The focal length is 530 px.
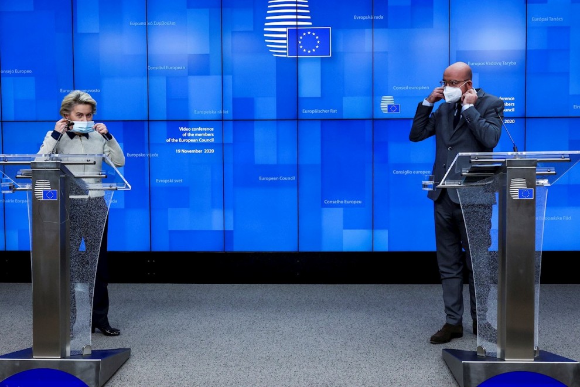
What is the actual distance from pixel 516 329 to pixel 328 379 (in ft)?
2.96

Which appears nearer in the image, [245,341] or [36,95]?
[245,341]

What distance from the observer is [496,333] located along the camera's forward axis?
2.40m

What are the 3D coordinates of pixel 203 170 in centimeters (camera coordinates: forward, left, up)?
(480, 78, 20)

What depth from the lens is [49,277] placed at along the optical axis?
2.36 meters

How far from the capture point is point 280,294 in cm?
441

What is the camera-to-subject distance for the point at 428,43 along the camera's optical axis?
469 centimetres

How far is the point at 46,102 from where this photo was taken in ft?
15.7

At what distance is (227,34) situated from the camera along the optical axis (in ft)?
15.6

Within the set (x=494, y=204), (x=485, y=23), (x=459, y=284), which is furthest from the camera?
(x=485, y=23)

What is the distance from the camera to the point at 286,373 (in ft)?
8.78

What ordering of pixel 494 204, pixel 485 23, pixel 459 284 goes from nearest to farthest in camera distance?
pixel 494 204, pixel 459 284, pixel 485 23

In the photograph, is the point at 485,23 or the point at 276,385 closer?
the point at 276,385

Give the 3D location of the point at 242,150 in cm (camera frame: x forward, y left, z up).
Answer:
(478, 43, 38)

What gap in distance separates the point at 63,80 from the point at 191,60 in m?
1.16

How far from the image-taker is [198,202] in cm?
482

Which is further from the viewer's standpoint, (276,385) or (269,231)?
(269,231)

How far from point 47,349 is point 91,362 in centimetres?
20

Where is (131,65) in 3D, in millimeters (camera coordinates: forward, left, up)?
(4773, 1418, 1140)

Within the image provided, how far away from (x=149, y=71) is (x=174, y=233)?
4.82ft

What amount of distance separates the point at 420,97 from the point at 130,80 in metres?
2.59

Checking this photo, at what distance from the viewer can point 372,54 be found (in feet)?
15.5

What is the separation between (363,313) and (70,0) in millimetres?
3693
